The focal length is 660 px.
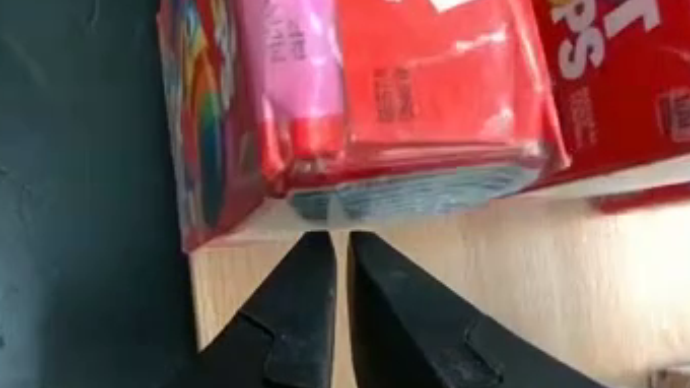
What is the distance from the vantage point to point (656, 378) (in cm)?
22.6

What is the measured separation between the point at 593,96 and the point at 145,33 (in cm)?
17.3

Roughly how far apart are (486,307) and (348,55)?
151mm

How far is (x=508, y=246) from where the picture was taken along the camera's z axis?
22.0 cm

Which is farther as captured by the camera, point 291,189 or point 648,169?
point 648,169

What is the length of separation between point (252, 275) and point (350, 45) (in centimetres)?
12.5

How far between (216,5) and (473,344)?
6.0 centimetres

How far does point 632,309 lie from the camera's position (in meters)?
0.229

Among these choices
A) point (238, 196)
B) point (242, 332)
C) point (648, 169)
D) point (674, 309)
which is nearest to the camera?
point (242, 332)

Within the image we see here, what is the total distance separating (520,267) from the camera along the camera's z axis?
22.0 cm

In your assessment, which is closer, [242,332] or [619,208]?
[242,332]

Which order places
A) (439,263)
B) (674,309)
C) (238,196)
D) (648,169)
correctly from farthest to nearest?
(674,309) → (439,263) → (648,169) → (238,196)

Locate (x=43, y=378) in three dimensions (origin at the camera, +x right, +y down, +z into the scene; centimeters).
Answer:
(-10.0, 6.1, 21.4)

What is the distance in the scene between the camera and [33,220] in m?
0.220

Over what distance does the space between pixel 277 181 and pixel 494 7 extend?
0.121 feet

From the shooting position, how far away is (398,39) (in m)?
0.083

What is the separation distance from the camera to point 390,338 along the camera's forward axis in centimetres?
7.9

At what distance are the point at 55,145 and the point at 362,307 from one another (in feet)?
0.563

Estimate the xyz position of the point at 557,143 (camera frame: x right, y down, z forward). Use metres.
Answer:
(0.028, -0.007, 0.090)

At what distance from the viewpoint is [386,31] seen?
0.082m

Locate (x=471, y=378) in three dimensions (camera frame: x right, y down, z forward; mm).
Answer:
(12, 17, 64)

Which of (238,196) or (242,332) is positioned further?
(238,196)

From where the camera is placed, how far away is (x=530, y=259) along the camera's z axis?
0.726 feet
